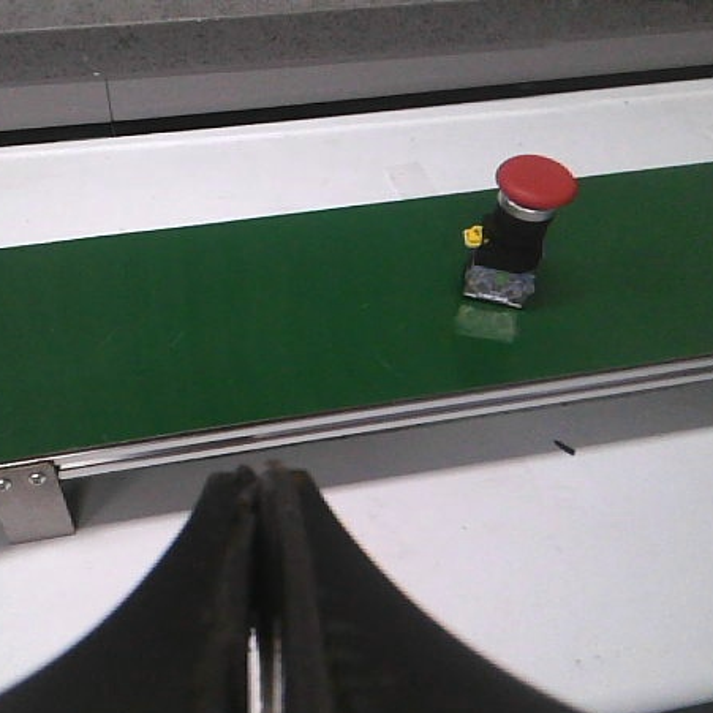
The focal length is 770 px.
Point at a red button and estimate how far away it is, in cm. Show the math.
Pixel: (535, 182)
Edge pixels: (497, 182), (576, 182)
Size in the image = 576 - 497 = 79 px
True size ≈ 3.7 cm
Distance = focal length * true size / size in the image = 770 * 3.7 / 79 = 36.1 cm
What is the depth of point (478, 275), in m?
0.412
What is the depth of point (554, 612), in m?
0.382
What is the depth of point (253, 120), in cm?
65.7
